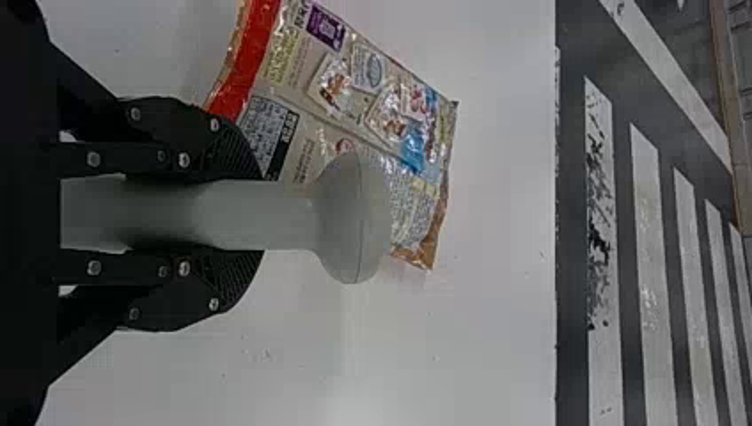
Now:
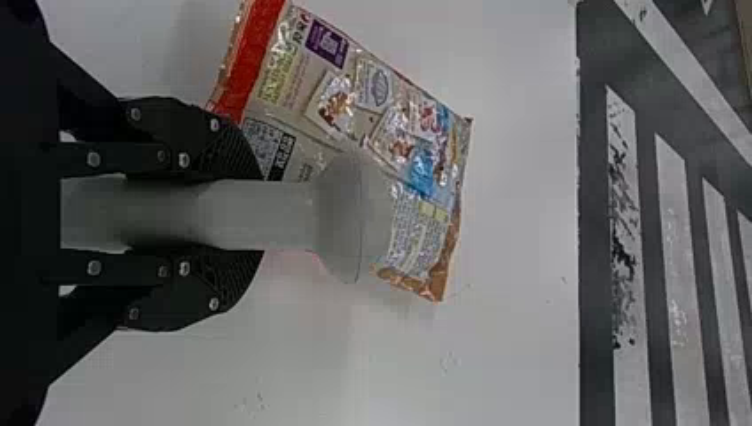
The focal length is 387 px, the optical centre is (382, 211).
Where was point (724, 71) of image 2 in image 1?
[695, 65]
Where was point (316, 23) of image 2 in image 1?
[315, 9]
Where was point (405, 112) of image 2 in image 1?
[397, 94]
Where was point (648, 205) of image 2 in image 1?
[623, 194]
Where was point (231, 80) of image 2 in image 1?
[237, 62]
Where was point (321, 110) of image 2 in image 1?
[322, 90]
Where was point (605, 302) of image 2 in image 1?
[581, 286]
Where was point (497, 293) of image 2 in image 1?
[481, 266]
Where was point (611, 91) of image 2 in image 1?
[589, 82]
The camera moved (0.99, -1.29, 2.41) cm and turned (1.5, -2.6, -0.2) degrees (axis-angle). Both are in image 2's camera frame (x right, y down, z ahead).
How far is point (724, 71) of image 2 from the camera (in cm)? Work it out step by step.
Same point in image 1: (695, 65)
Lens distortion: small
Without the rotation = (695, 65) rotated by (-1.5, 2.6, 0.2) degrees = (722, 72)
Disparity in x = 722 - 724 = -2 px, too small to triangulate
Estimated depth ≈ 453.1 cm
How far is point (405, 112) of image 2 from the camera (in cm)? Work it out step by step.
Same point in image 1: (397, 94)
Lens distortion: small
Without the rotation = (397, 94) rotated by (-1.5, 2.6, 0.2) degrees = (415, 105)
Disparity in x = 415 - 405 = 10 px
Pixels from centre = 415 - 382 = 33 px
Depth = (focal length × move right - pixels from centre × move ahead) / disparity = (387 × 0.99 - 33 × 2.41) / 10 = (383.13 - 79.53) / 10 = 303.6 / 10 = 30.4 cm
